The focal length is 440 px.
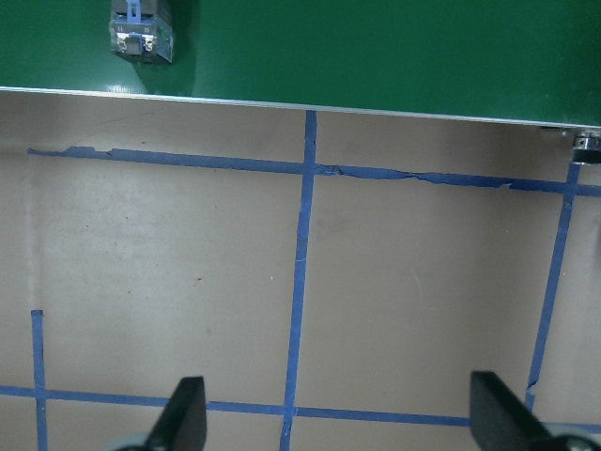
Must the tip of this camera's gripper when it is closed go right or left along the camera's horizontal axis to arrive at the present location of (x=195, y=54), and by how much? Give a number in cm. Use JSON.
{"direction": "left", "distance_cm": 8.6}

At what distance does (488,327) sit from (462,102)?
226mm

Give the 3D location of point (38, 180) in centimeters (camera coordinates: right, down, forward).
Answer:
(-23.8, -4.0, 39.3)

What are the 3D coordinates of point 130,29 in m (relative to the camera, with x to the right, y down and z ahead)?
(-0.112, -0.127, 0.283)

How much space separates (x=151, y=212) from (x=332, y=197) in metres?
0.17

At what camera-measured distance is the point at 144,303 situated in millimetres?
415

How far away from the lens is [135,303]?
415 mm

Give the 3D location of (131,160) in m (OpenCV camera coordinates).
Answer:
(-0.152, -0.058, 0.390)

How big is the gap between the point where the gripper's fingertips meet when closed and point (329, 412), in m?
0.31

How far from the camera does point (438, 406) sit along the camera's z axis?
43.6cm

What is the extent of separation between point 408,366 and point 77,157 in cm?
36.6

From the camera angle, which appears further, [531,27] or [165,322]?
[165,322]

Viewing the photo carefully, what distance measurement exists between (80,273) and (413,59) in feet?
1.13

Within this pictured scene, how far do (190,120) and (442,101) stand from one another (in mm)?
211

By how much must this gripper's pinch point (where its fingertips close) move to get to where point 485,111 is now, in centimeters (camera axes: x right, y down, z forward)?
(11.8, -13.9, 14.9)

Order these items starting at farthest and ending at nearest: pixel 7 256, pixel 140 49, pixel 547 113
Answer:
pixel 7 256 > pixel 547 113 > pixel 140 49

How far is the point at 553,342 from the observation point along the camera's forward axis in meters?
0.42

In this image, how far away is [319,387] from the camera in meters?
0.43

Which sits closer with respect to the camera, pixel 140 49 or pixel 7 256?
pixel 140 49

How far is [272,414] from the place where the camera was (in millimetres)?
437

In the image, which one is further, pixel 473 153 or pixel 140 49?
pixel 473 153

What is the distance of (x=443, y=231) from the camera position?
403 mm

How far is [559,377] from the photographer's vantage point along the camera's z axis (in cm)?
43.1

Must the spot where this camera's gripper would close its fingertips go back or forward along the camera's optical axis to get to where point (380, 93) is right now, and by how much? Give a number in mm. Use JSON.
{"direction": "forward", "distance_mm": 147}

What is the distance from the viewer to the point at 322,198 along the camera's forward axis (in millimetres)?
397

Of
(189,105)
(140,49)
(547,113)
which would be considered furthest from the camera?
(189,105)

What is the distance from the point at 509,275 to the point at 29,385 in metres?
0.48
